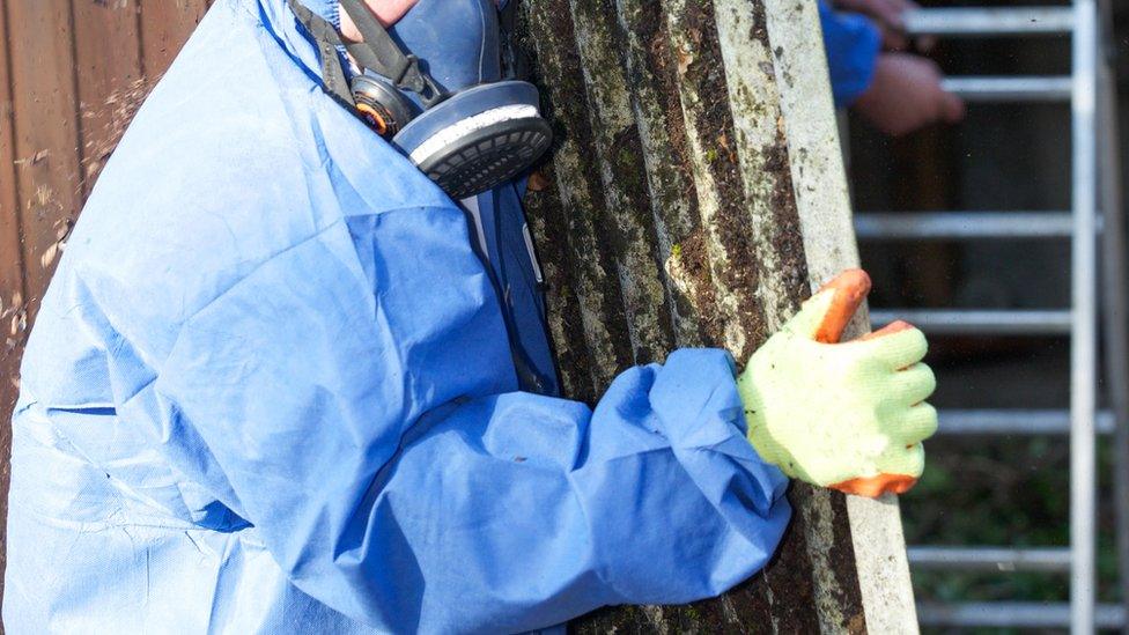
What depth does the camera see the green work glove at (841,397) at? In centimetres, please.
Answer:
101cm
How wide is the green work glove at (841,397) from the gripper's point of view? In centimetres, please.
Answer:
12cm
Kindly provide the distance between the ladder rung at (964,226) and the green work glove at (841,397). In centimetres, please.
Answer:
78cm
